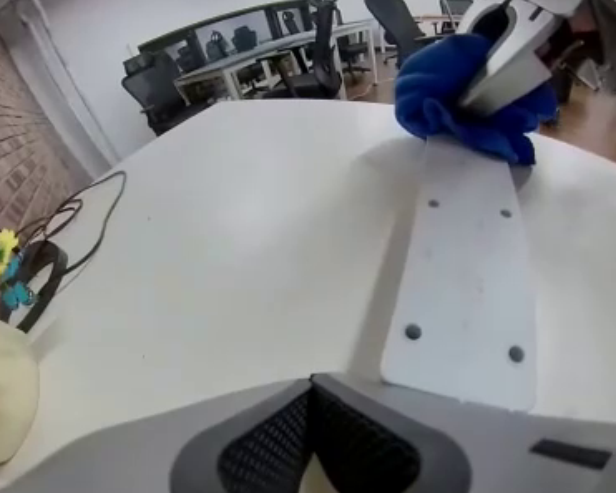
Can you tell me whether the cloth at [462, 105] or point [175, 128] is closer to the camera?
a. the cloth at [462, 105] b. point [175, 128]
a
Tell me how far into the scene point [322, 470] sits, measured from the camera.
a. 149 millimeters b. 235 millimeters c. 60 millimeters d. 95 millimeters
d
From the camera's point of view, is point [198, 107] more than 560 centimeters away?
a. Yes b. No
b
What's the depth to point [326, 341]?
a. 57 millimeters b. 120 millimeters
b
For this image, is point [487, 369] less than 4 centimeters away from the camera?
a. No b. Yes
a
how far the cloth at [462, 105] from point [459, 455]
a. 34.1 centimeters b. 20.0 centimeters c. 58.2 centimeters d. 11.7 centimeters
b
